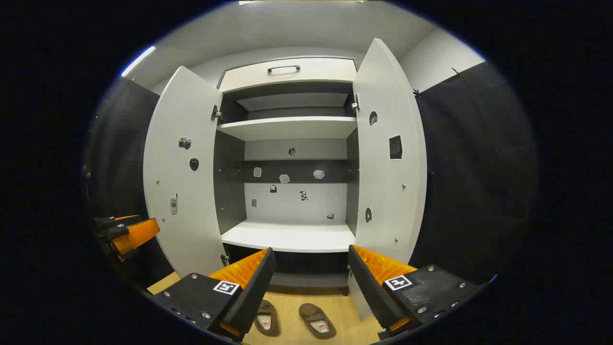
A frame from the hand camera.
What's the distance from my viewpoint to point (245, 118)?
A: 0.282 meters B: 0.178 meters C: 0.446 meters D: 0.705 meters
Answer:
D
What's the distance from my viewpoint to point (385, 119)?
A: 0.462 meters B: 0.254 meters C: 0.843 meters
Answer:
B
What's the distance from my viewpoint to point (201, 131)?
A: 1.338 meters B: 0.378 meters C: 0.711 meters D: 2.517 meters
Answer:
B
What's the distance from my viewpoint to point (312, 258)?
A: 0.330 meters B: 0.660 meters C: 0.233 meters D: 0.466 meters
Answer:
B
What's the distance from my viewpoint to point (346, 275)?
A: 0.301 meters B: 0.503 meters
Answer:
B
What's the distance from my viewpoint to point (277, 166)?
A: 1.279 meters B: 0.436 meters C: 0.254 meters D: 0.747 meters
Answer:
D
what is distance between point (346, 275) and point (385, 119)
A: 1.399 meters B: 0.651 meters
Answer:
B
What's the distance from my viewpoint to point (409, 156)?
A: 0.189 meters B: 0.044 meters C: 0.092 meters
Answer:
A
